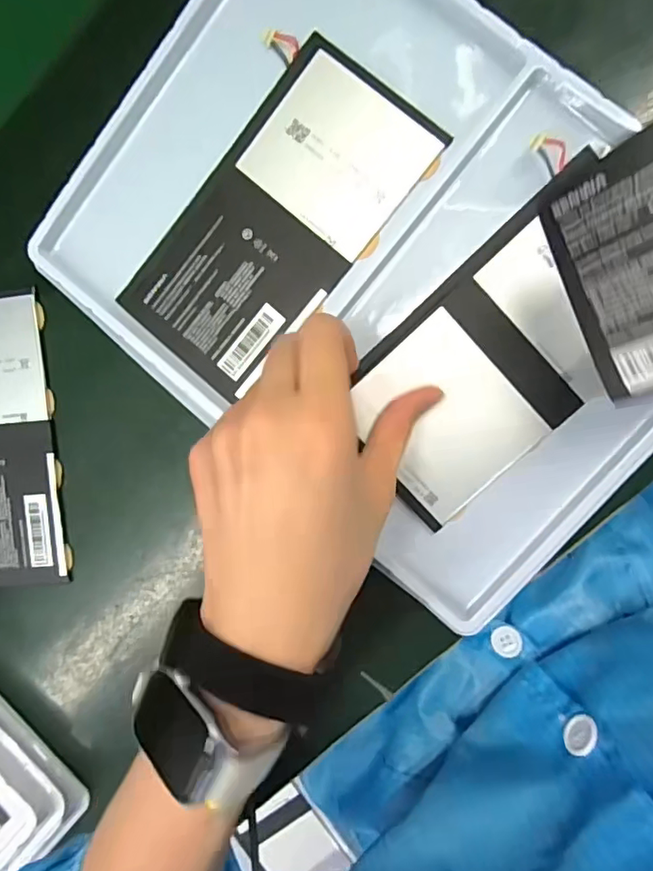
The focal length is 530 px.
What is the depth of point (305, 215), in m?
0.275
